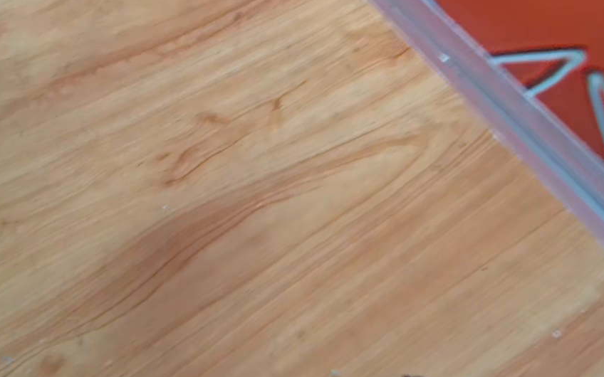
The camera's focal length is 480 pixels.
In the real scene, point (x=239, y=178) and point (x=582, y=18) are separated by 9.5 inches, point to point.
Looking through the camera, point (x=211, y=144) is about 10.5 inches away.
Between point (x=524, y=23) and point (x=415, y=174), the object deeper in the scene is point (x=524, y=23).
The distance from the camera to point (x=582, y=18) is 12.7 inches.
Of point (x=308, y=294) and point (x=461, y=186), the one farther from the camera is point (x=461, y=186).
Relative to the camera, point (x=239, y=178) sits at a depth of 10.3 inches.
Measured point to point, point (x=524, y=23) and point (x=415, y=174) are 6.2 inches apart.
